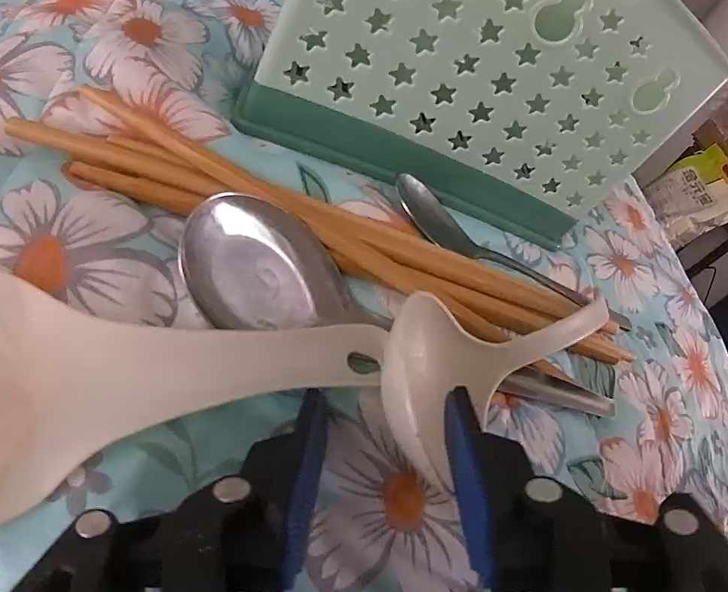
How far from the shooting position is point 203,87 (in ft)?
0.561

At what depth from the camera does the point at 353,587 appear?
0.100 m

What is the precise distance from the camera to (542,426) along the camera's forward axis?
158mm

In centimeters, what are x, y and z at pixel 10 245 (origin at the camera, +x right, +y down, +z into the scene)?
(-9.7, -1.3, 9.9)

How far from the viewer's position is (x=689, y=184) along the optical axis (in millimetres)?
1234

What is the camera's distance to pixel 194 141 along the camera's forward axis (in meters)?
0.144

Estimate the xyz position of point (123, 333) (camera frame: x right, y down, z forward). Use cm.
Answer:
(-6.0, 0.9, 10.4)

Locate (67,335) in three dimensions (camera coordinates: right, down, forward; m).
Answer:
(-0.073, 0.010, 0.097)

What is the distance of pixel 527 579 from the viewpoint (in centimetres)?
6.1

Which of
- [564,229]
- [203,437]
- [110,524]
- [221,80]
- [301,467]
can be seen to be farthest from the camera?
[564,229]

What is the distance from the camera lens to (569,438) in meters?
0.161

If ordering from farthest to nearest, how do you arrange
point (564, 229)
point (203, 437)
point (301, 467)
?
point (564, 229) > point (203, 437) > point (301, 467)

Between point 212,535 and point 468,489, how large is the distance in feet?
0.165

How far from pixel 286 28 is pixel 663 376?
10.01 inches

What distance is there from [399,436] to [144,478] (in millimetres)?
62

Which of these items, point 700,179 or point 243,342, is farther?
point 700,179

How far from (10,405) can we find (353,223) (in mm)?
118

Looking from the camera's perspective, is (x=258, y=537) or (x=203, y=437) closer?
(x=258, y=537)

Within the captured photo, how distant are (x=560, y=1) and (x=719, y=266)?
1.874m

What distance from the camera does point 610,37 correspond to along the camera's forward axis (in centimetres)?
13.8

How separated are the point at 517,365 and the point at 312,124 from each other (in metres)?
0.120

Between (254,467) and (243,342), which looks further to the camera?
(243,342)

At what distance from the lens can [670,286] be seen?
0.275 metres
